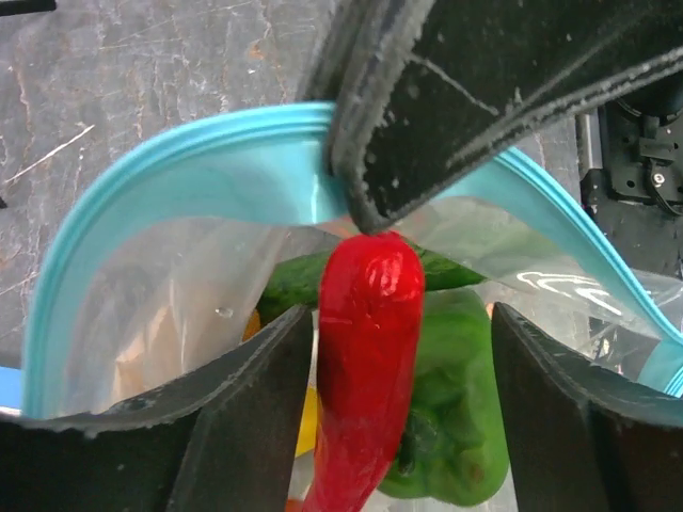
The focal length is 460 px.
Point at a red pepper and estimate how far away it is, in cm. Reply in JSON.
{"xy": [371, 282], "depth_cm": 12.2}
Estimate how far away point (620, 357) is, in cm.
30.5
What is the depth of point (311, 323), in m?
0.144
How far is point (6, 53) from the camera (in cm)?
35.6
